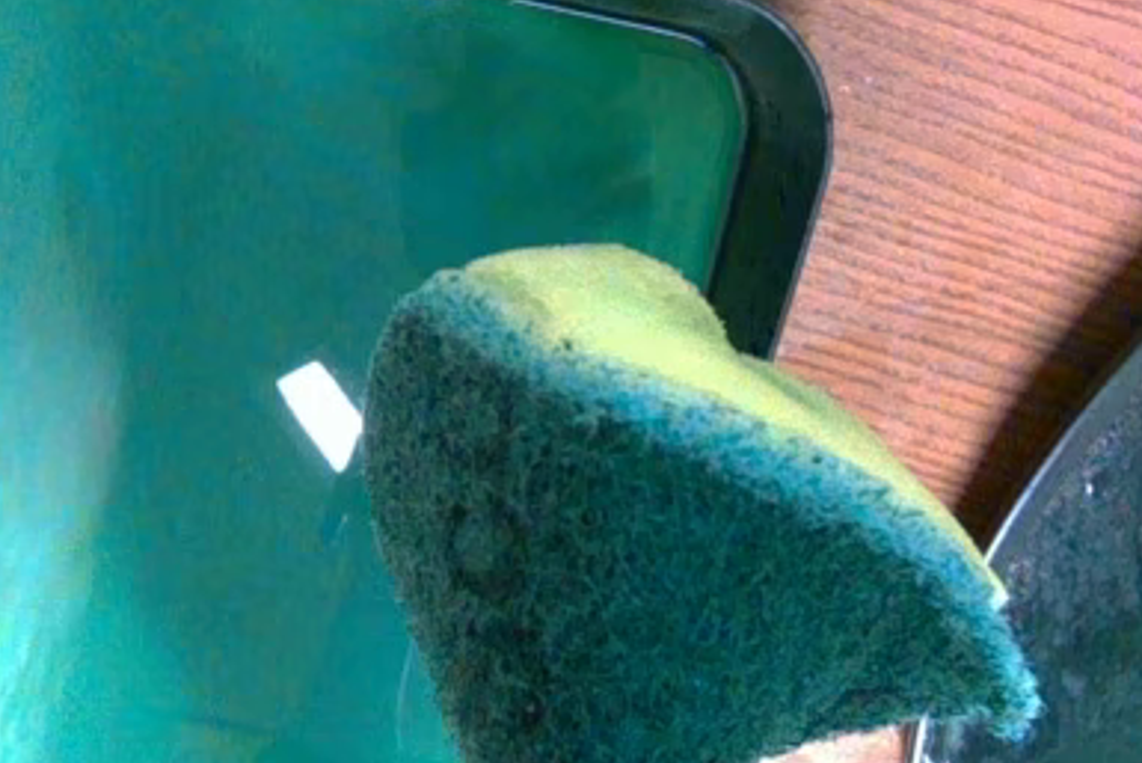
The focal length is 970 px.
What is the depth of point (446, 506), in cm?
7.3
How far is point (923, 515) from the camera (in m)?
0.069
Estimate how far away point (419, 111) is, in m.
0.191
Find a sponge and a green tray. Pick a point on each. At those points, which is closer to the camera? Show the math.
Sponge: pixel (695, 589), depth ≈ 6.7 cm
Green tray: pixel (81, 170), depth ≈ 19.2 cm
Depths: 6.7 < 19.2
Closer to the camera: sponge
